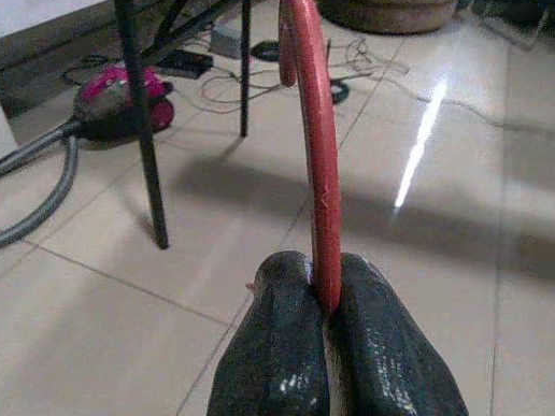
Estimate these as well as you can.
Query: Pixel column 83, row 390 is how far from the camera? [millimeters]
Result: 824 millimeters
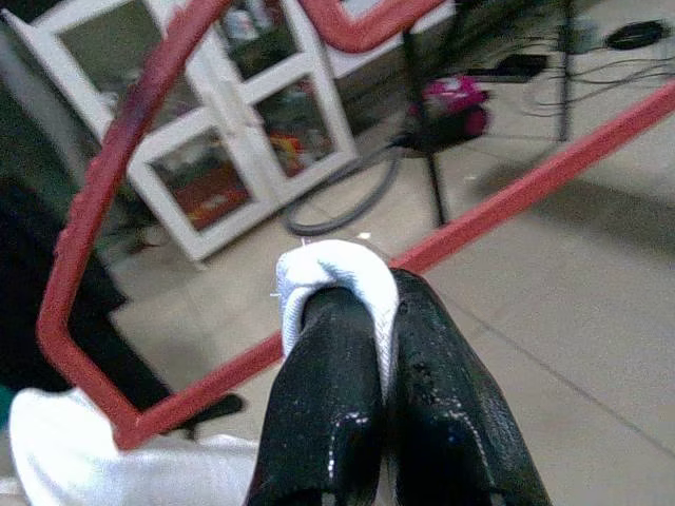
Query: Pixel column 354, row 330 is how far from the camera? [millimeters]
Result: 67 millimeters
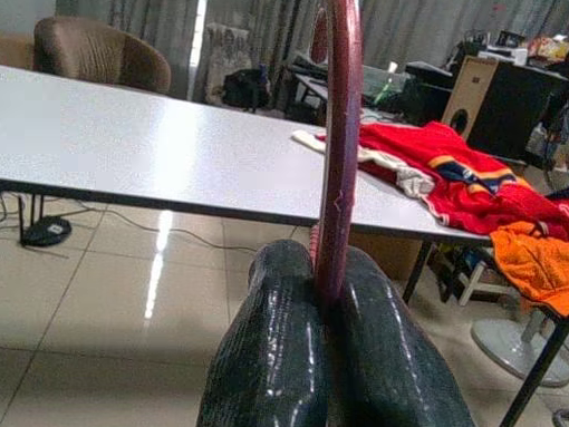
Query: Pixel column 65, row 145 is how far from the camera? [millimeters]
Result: 745 millimeters
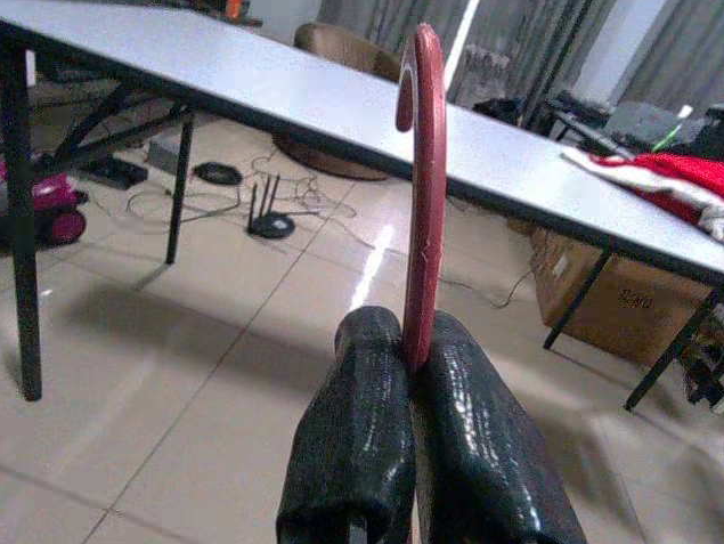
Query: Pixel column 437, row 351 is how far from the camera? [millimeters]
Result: 75 millimeters
